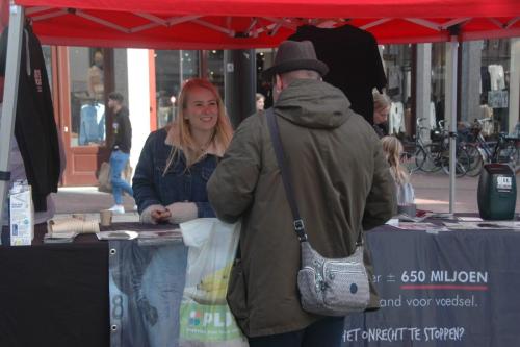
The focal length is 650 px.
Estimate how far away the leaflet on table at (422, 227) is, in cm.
361.5
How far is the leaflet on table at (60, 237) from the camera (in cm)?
321.5
